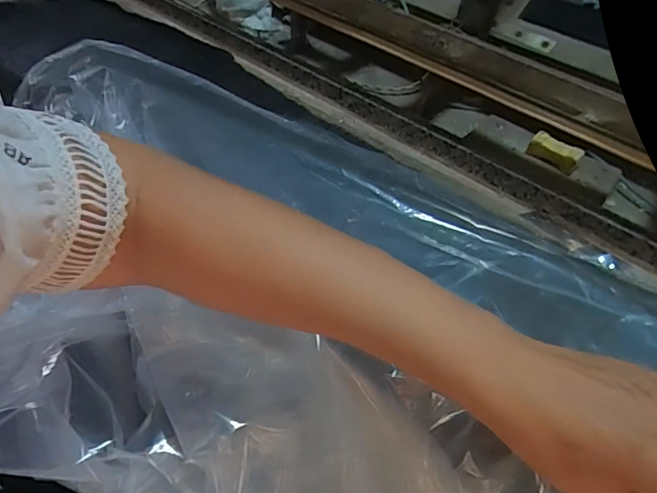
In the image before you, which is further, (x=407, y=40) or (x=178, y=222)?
(x=407, y=40)

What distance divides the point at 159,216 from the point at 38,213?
0.179ft

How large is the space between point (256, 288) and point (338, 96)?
340 mm

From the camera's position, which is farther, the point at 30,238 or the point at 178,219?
the point at 178,219

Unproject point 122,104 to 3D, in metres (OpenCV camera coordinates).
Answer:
(-0.221, -0.152, 0.475)

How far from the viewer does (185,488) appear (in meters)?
0.30

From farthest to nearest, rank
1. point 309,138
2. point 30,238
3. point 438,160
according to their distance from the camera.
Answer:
point 438,160, point 309,138, point 30,238

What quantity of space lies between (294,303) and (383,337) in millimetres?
50

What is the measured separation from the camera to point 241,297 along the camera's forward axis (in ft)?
0.84

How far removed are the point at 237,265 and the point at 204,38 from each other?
0.46m

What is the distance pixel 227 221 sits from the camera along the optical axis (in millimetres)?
241

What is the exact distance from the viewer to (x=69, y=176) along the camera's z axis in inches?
8.27

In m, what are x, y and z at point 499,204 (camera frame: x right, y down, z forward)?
(0.166, -0.041, 0.442)

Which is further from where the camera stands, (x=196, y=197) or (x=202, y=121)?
(x=202, y=121)

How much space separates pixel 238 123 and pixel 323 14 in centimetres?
15.1

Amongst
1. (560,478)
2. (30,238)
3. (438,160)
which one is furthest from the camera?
(438,160)

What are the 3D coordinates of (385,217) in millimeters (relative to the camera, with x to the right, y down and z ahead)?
(51, -26, 405)

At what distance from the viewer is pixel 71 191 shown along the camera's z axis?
21.1 cm

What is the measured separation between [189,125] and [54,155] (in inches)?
10.28

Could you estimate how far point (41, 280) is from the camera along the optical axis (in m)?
0.24

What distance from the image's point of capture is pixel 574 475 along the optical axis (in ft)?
0.70

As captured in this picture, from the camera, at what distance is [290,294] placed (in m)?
0.24

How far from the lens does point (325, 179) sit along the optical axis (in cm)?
42.6
